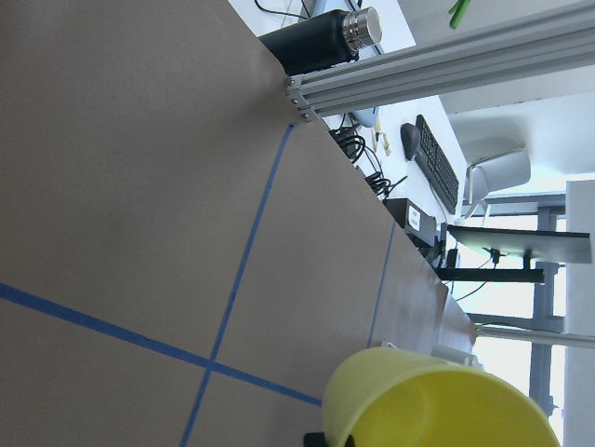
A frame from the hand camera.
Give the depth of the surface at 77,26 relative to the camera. Maybe 14.8 inches.
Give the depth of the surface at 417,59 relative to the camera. Maybe 19.7 inches.
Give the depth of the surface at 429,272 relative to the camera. Maybe 43.6 inches.
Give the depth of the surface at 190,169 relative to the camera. Maybe 18.7 inches.
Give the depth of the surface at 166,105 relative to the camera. Maybe 17.8 inches.
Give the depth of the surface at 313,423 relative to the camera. Maybe 26.1 inches.
